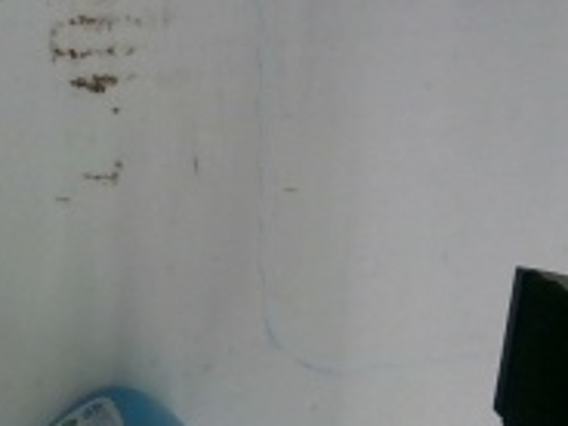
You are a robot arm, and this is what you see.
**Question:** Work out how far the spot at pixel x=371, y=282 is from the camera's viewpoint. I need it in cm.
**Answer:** 28.6 centimetres.

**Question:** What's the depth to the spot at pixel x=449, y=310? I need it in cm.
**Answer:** About 30.1 centimetres.

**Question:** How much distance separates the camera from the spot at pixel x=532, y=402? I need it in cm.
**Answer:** Depth: 10.1 centimetres.

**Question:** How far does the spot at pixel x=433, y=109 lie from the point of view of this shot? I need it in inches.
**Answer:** Approximately 11.4 inches.

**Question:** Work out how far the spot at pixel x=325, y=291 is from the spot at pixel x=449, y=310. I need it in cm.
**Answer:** Straight line: 5.8 centimetres.

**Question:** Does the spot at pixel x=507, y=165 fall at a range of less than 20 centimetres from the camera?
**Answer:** No

